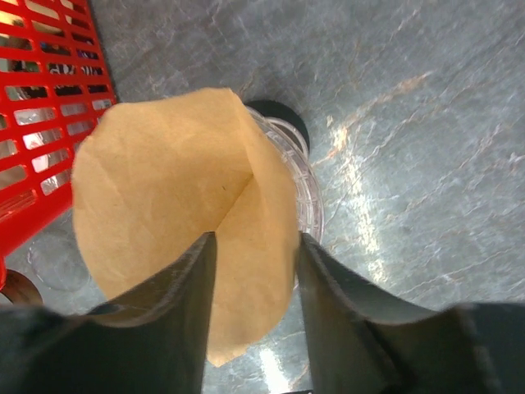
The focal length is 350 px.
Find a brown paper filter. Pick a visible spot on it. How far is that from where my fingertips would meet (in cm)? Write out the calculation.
Where the fingertips would meet: pixel (255, 239), depth ≈ 14.9 cm
Brown paper filter: pixel (180, 172), depth ≈ 14.5 cm
Ahead = object depth − fingertip depth = 14.5 − 14.9 = -0.4 cm
Right of the fingertips ≈ -3.0 cm
Down from the fingertips ≈ -2.8 cm
Distance = √(ahead² + right² + down²) = √((-0.4)² + (-3.0)² + (-2.8)²) = 4.1 cm
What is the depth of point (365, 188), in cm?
36.2
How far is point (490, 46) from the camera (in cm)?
30.9
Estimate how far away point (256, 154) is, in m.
0.135
